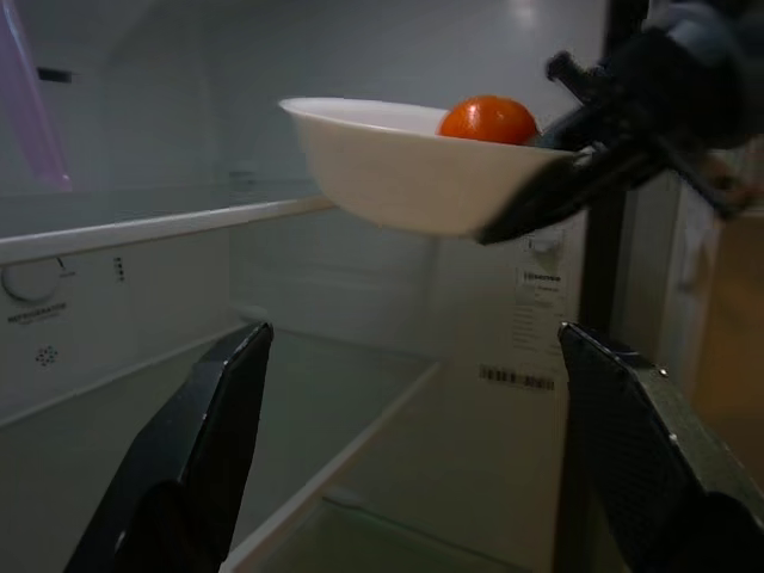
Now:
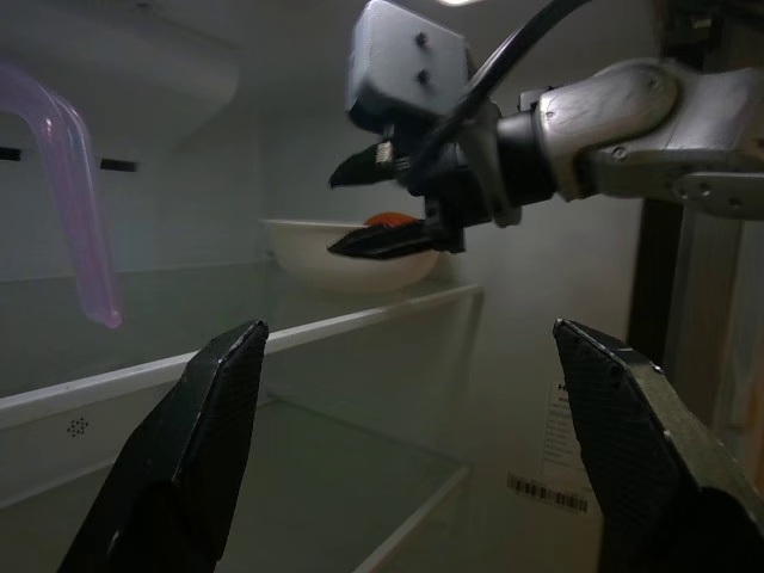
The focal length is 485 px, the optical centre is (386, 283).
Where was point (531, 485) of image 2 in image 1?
[501, 372]
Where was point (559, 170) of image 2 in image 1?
moved
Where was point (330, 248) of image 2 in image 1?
moved
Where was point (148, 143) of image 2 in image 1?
[80, 50]
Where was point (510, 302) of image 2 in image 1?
hidden
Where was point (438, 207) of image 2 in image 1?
moved
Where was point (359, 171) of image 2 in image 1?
moved
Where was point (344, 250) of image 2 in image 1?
moved
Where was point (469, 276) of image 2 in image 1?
hidden
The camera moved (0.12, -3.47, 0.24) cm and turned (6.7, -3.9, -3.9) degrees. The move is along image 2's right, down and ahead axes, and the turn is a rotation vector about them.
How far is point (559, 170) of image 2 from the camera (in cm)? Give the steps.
Same point in image 1: it moved, so can't triangulate
Depth: about 22.8 cm
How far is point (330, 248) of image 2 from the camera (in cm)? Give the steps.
Same point in image 1: it moved, so can't triangulate
Depth: about 31.6 cm
